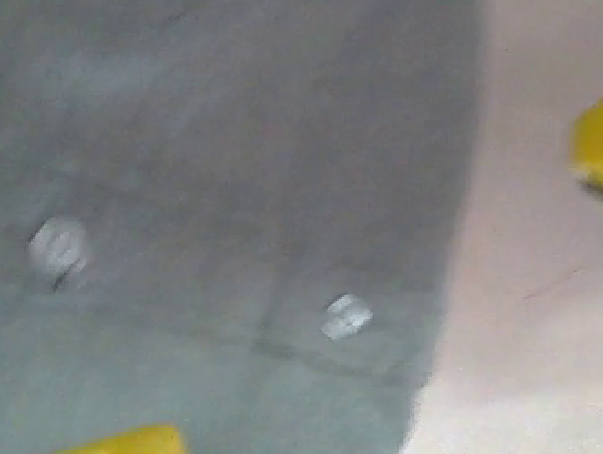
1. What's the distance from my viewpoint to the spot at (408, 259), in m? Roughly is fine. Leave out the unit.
0.27
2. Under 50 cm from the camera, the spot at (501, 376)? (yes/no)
Yes
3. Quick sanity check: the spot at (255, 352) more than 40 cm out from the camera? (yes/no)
No
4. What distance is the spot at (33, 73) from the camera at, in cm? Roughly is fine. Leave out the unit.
20
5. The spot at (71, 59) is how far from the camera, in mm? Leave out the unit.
208
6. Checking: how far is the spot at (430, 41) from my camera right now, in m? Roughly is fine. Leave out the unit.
0.26
